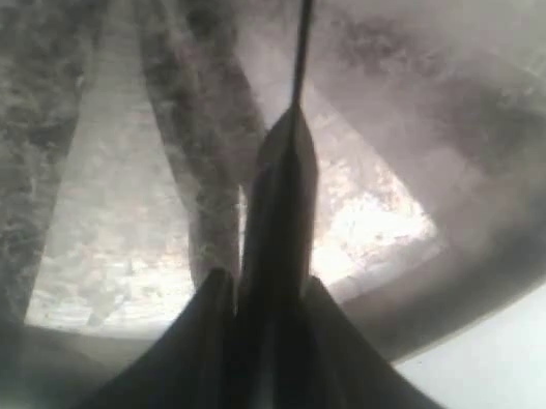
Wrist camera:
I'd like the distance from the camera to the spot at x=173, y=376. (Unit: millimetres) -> 73
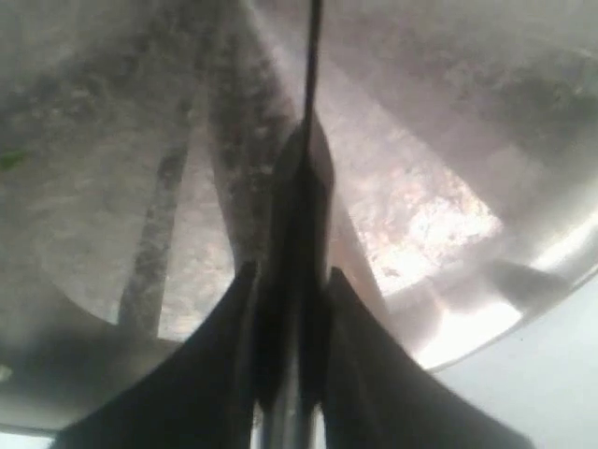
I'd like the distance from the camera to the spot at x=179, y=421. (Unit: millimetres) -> 63
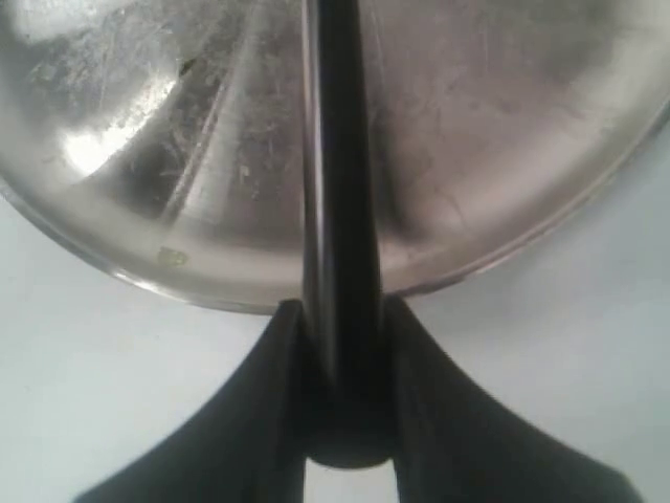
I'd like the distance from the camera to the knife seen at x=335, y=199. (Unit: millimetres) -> 116
